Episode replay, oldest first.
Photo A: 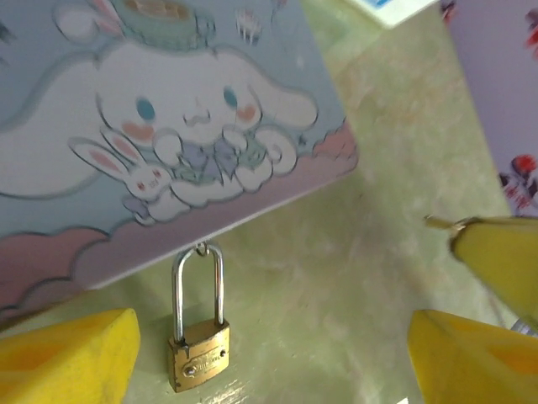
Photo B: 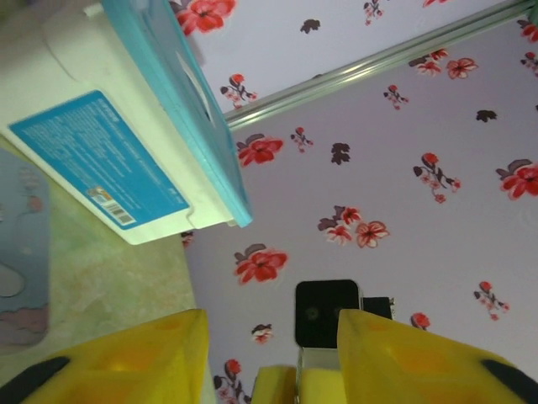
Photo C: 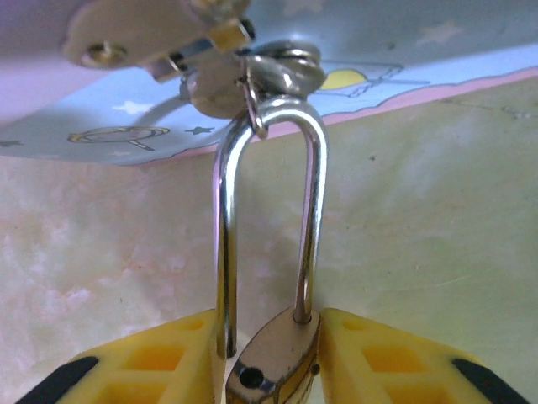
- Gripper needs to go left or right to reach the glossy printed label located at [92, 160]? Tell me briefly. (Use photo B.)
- I'd say left.
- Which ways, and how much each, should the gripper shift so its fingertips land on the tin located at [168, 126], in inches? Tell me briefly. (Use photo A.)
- 1.4 in left, 1.6 in up and 1.5 in forward.
